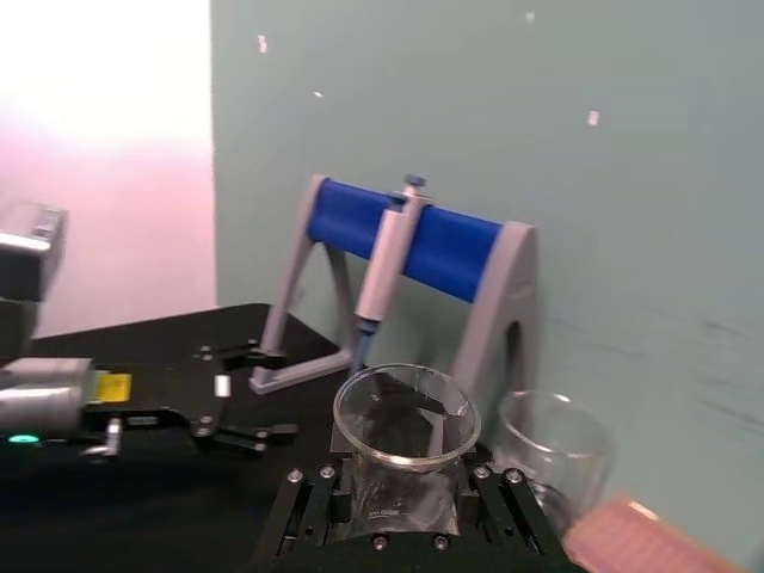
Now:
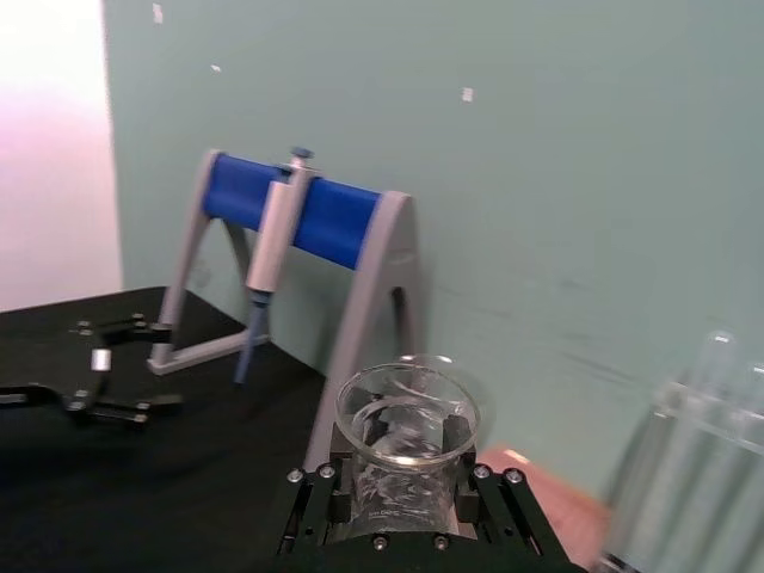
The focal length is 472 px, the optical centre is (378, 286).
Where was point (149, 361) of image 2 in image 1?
[251, 380]
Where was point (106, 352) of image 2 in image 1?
[226, 378]
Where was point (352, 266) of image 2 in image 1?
[469, 298]
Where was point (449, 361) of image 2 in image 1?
[567, 400]
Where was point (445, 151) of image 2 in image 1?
[566, 177]
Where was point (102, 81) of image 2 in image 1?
[207, 109]
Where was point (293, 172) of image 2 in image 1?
[406, 200]
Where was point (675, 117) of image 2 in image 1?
out of view
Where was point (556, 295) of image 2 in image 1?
[698, 336]
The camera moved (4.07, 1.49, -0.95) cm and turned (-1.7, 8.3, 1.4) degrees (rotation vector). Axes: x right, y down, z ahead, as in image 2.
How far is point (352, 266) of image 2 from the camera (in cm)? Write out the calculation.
Match in image 1: (469, 298)
Lens distortion: small
Without the rotation = (469, 298) rotated by (1.7, -8.3, -1.4) degrees = (400, 283)
Disparity in x = 400 - 352 = 48 px
Pixels from centre = 400 - 378 = 22 px
Depth = (focal length × move right - pixels from centre × move ahead) / disparity = (472 × 4.07 - 22 × (-0.95)) / 48 = (1921.04 - (-20.9)) / 48 = 1941.94 / 48 = 40.5 cm
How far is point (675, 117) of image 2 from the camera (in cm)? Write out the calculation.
Match in image 1: out of view, so can't triangulate
Estimated depth ≈ 32.1 cm
